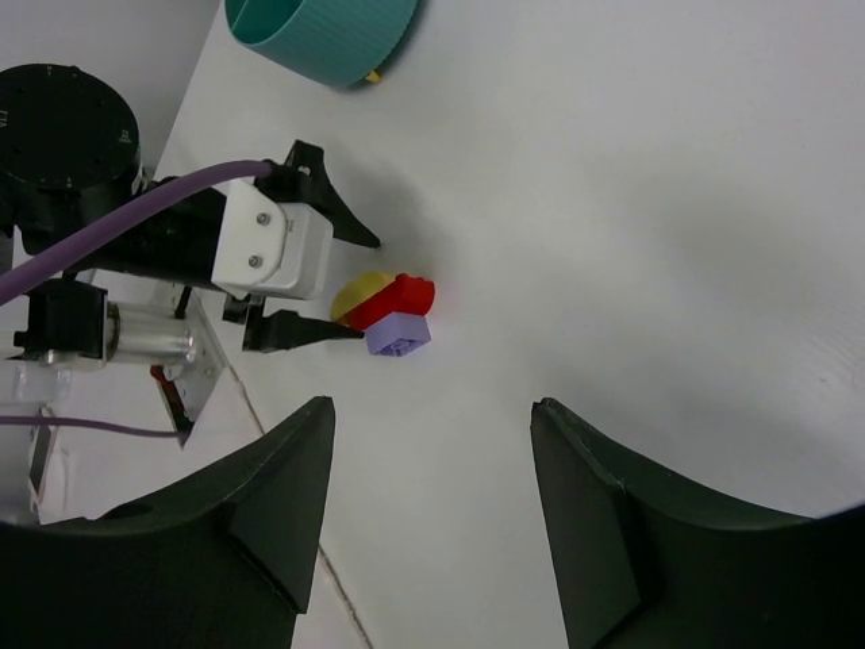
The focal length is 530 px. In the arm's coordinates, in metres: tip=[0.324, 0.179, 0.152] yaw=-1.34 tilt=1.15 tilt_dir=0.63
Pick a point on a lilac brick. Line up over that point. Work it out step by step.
Lilac brick: at (398, 334)
Spot straight below the gripper: (645, 406)
Offset right in the image ≈ -0.151 m
Offset up in the image ≈ 0.049 m
Image right, in the arm's axes = (cos(yaw), sin(yaw)) = (cos(-1.34), sin(-1.34)) = (0.229, -0.973)
Image up, in the arm's axes = (-sin(yaw), cos(yaw)) = (0.973, 0.229)
Move = offset right × image right + offset up × image up = -0.151 × (0.229, -0.973) + 0.049 × (0.973, 0.229) = (0.013, 0.158) m
New position = tip + move = (0.324, 0.179) + (0.013, 0.158) = (0.337, 0.337) m
Distance to move = √(0.013² + 0.158²) = 0.159 m
Lined up before moving (within 0.02 m)? 0.159 ≥ 0.02, so no
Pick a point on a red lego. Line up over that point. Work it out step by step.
Red lego: at (410, 296)
Spot straight below the gripper: (645, 406)
Offset right in the image ≈ -0.142 m
Offset up in the image ≈ 0.073 m
Image right, in the arm's axes = (cos(yaw), sin(yaw)) = (cos(-1.34), sin(-1.34)) = (0.229, -0.973)
Image up, in the arm's axes = (-sin(yaw), cos(yaw)) = (0.973, 0.229)
Move = offset right × image right + offset up × image up = -0.142 × (0.229, -0.973) + 0.073 × (0.973, 0.229) = (0.039, 0.155) m
New position = tip + move = (0.324, 0.179) + (0.039, 0.155) = (0.363, 0.334) m
Distance to move = √(0.039² + 0.155²) = 0.160 m
Lined up before moving (within 0.02 m)? 0.160 ≥ 0.02, so no
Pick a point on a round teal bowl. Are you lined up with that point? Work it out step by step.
Round teal bowl: at (331, 41)
Spot straight below the gripper: (645, 406)
Offset right in the image ≈ -0.180 m
Offset up in the image ≈ 0.257 m
Image right, in the arm's axes = (cos(yaw), sin(yaw)) = (cos(-1.34), sin(-1.34)) = (0.229, -0.973)
Image up, in the arm's axes = (-sin(yaw), cos(yaw)) = (0.973, 0.229)
Move = offset right × image right + offset up × image up = -0.180 × (0.229, -0.973) + 0.257 × (0.973, 0.229) = (0.209, 0.234) m
New position = tip + move = (0.324, 0.179) + (0.209, 0.234) = (0.533, 0.413) m
Distance to move = √(0.209² + 0.234²) = 0.314 m
Lined up (within 0.02 m)? 0.314 ≥ 0.02, so no
